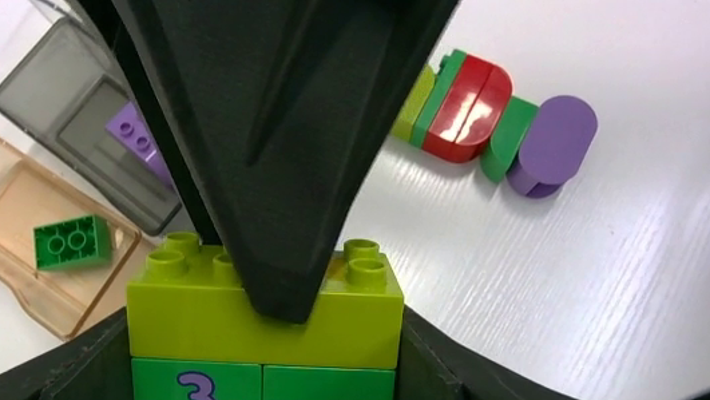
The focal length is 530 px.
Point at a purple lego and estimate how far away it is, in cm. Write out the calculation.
Pixel: (556, 142)
Endpoints: (531, 197), (577, 98)
Size in pixels = √((577 − 531)² + (197 − 98)²) = 109 px
True size ≈ 6.9 cm
Depth = focal length × true size / size in pixels = 530 × 6.9 / 109 = 33.6 cm
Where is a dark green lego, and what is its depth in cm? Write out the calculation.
Pixel: (78, 242)
Endpoints: (35, 247), (110, 239)
Size in pixels = √((110 − 35)² + (247 − 239)²) = 75 px
True size ≈ 5.2 cm
Depth = focal length × true size / size in pixels = 530 × 5.2 / 75 = 36.7 cm
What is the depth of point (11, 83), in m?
0.355
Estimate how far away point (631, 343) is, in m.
0.330
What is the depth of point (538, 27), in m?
0.383
